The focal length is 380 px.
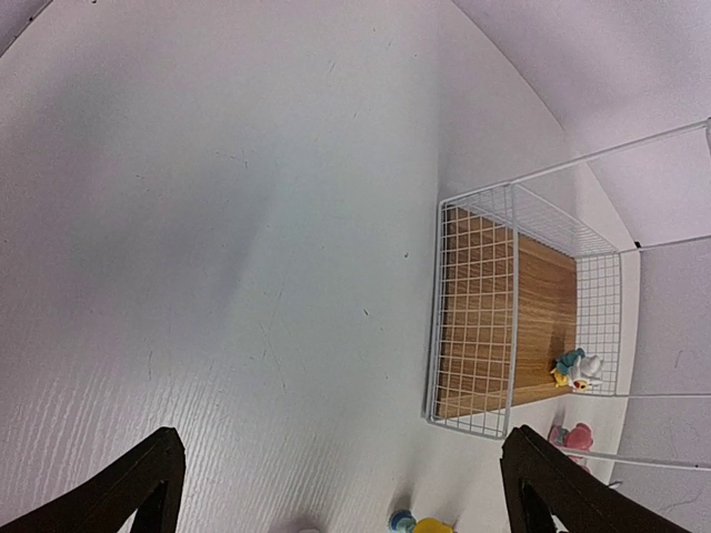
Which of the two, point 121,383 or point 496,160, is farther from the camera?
point 496,160

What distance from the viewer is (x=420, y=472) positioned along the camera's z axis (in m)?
0.296

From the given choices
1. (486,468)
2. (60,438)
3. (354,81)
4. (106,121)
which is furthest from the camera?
(486,468)

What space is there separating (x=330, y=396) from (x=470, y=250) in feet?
0.608

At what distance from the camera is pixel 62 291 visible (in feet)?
0.561

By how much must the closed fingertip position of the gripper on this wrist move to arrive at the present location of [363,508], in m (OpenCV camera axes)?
(0.016, 0.148, 0.167)

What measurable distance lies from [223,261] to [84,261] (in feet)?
0.283

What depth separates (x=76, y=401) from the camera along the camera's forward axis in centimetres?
16.7

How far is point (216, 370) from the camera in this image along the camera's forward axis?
21.6cm

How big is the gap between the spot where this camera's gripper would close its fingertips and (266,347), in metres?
0.151

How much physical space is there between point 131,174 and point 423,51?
317 mm

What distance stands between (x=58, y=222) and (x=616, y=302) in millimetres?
823

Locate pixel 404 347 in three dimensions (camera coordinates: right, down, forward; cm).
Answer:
(4.9, 7.1, 29.8)

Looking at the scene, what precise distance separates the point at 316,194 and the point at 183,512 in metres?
0.237

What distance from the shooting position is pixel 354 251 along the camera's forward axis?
281mm

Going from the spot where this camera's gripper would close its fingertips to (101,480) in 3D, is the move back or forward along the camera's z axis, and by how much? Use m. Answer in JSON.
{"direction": "back", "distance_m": 0.033}

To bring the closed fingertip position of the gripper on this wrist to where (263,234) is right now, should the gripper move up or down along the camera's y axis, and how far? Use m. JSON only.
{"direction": "up", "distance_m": 0.069}

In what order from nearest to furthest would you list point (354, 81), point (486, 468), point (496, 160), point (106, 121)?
point (106, 121) < point (354, 81) < point (486, 468) < point (496, 160)

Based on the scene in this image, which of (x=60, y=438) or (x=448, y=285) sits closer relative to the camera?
(x=60, y=438)

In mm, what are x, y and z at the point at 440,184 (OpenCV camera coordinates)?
(90, -70, 342)

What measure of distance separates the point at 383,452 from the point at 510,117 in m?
0.423

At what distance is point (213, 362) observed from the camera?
216 mm

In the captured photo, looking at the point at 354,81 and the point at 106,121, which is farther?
the point at 354,81

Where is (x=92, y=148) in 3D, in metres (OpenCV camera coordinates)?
(-0.152, -0.067, 0.186)

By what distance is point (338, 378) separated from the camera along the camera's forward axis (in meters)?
0.262

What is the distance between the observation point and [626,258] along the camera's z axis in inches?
26.83

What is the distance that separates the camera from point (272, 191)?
0.820 feet
